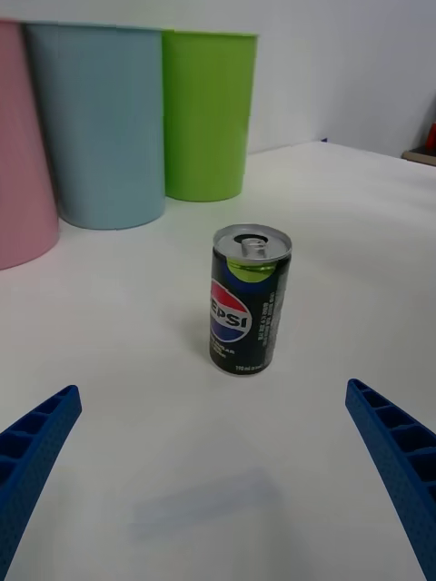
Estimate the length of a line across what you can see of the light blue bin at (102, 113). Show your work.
Actual size ≈ 21.8 cm
Opposite edges: (93, 26), (97, 227)
Size in the image = √((97 − 93)² + (227 − 26)²) = 201 px
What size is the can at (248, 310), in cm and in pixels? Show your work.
Actual size ≈ 11.3 cm
Opposite edges: (245, 374), (253, 224)
Size in the image = √((253 − 245)² + (374 − 224)²) = 150 px
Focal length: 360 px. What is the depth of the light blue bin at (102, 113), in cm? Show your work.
Depth = focal length × actual size / size in the image = 360 × 21.8 / 201 = 39.0 cm
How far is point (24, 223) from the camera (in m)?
0.38
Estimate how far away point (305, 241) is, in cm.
46.7
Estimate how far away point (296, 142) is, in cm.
91.1
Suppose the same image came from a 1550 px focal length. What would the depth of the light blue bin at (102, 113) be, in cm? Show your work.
Depth = focal length × actual size / size in the image = 1550 × 21.8 / 201 = 168.1 cm
